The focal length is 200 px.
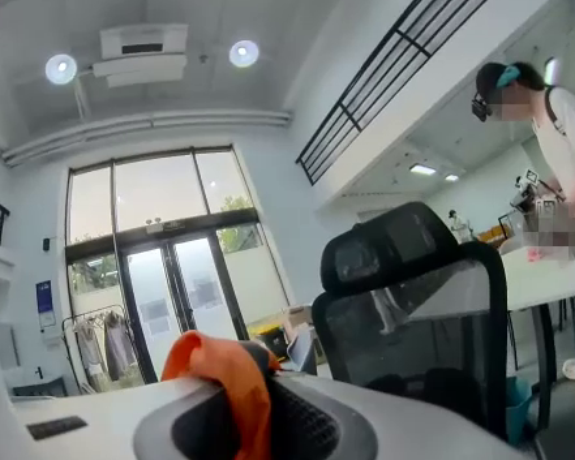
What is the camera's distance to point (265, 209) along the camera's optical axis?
3.719 m

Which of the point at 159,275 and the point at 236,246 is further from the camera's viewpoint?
the point at 236,246

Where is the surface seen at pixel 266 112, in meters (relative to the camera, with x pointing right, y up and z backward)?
(-0.412, 2.701, -4.267)

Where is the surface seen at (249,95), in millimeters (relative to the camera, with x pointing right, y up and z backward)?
(-872, 3515, -4665)

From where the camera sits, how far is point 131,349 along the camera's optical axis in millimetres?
1797

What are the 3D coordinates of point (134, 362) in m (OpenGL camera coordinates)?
(-2.035, -1.749, -1.775)

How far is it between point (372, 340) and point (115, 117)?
4683 millimetres

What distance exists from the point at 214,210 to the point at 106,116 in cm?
318.1

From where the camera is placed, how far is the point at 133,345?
1.912m

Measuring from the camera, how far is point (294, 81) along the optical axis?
390.5 centimetres

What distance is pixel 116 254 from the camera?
2.413 meters

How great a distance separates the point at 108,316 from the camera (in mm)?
1726

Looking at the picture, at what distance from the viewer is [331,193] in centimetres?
369.5

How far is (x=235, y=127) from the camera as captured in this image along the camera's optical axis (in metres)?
4.295

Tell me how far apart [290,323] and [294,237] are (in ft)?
5.292

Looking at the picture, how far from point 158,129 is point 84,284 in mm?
3272

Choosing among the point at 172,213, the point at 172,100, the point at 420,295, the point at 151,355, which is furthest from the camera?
the point at 172,100

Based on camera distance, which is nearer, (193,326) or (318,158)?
(193,326)

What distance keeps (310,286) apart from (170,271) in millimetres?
2440

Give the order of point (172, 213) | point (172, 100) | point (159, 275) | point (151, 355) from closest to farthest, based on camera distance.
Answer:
1. point (151, 355)
2. point (159, 275)
3. point (172, 213)
4. point (172, 100)

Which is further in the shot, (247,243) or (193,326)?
(247,243)

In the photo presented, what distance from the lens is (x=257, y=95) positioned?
4745 mm

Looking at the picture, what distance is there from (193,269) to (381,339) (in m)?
3.111
